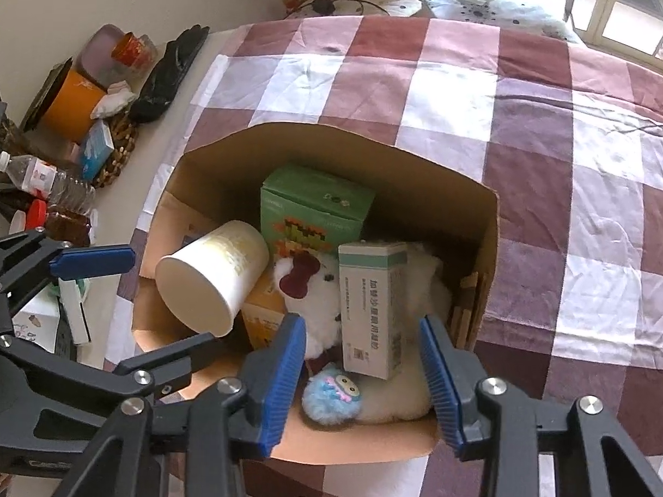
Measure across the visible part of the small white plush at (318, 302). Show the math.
Physical span ~ 6.8 cm
Opposite edges: (298, 251), (335, 344)
Span in pixels = sqrt((335 - 298)**2 + (344 - 251)**2) = 100 px
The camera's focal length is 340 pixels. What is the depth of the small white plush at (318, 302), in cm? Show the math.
Depth = focal length * physical span / span in pixels = 340 * 6.8 / 100 = 23.1 cm
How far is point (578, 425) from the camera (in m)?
0.058
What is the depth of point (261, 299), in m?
0.247
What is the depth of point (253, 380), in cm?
8.1
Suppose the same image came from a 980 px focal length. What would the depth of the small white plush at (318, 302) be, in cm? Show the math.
Depth = focal length * physical span / span in pixels = 980 * 6.8 / 100 = 66.6 cm
